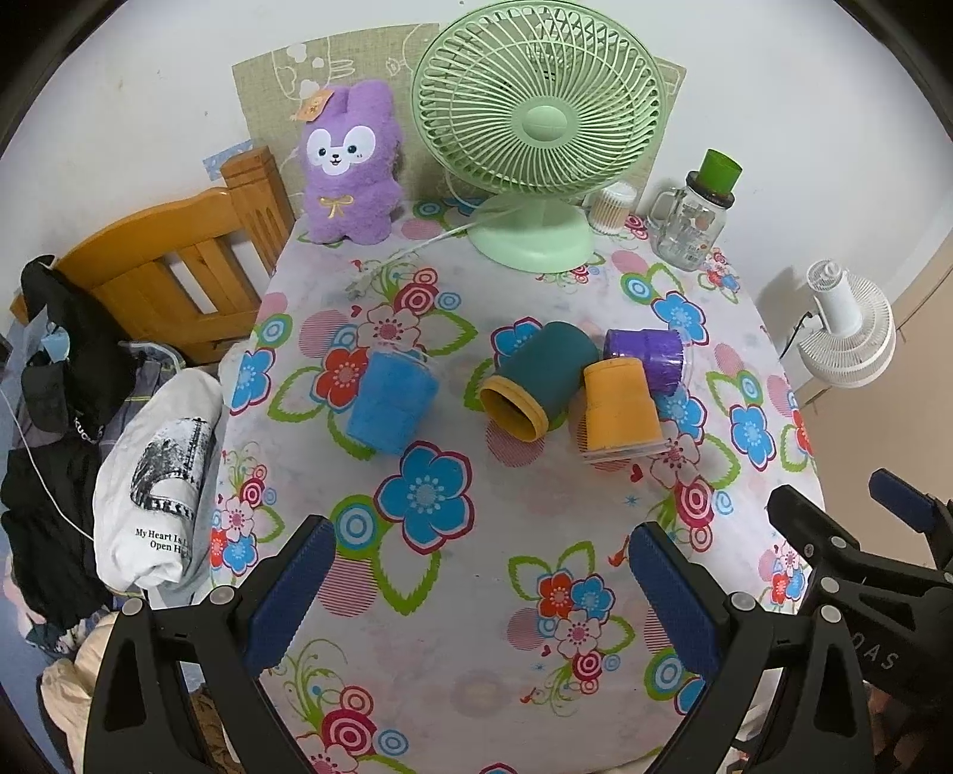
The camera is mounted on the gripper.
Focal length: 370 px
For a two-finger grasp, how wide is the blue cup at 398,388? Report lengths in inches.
2.3 inches
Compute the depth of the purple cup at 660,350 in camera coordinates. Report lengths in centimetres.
30.7 centimetres
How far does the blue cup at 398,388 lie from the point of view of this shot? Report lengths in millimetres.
288 millimetres
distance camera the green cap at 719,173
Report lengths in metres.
0.308 metres
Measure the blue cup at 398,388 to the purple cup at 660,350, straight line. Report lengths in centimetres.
23.6 centimetres
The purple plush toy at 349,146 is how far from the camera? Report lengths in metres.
0.326 metres
